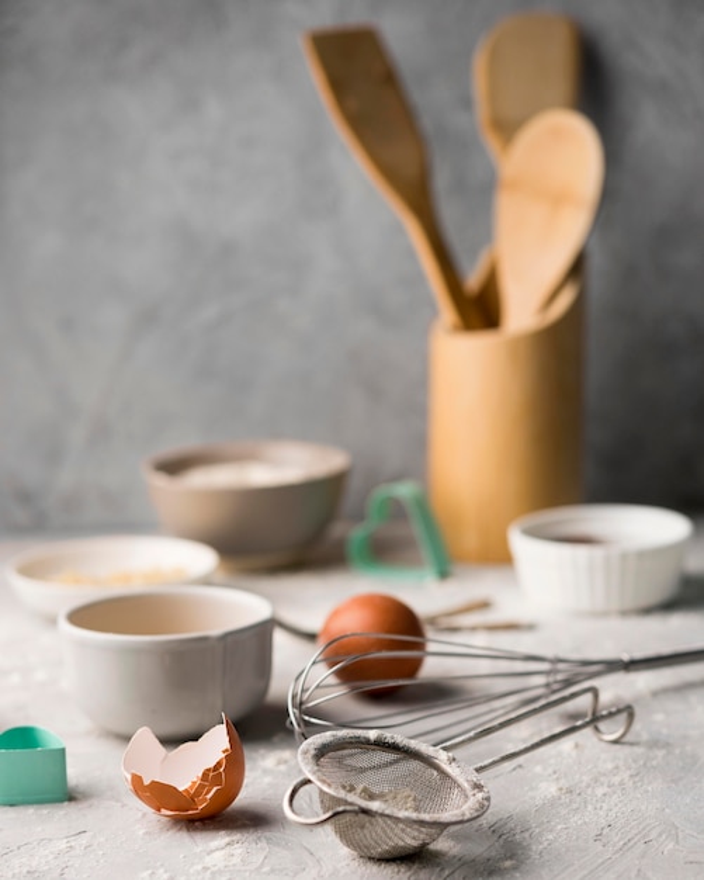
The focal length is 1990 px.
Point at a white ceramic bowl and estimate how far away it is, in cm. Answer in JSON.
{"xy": [169, 660], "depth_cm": 87.0}
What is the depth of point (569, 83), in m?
1.256
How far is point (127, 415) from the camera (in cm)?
130.3
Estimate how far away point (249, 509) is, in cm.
116.4
